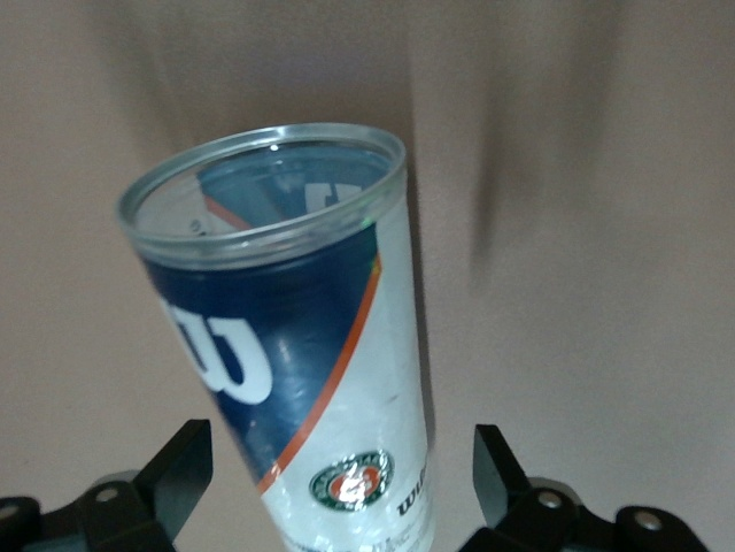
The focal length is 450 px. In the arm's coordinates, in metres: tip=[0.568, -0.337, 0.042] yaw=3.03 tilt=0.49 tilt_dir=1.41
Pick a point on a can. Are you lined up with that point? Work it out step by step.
Can: pixel (269, 232)
Going straight down, the gripper lands at: (343, 449)
Offset right in the image ≈ -0.007 m
Offset up in the image ≈ 0.103 m
Image right, in the arm's axes = (cos(yaw), sin(yaw)) = (cos(3.03), sin(3.03)) = (-0.994, 0.111)
Image up, in the arm's axes = (-sin(yaw), cos(yaw)) = (-0.111, -0.994)
Move = offset right × image right + offset up × image up = -0.007 × (-0.994, 0.111) + 0.103 × (-0.111, -0.994) = (-0.004, -0.103) m
Target = tip + move = (0.568, -0.337) + (-0.004, -0.103) = (0.564, -0.440) m
Length of the move = √((-0.004)² + (-0.103)²) = 0.103 m
Lined up (within 0.02 m)? 0.103 ≥ 0.02, so no
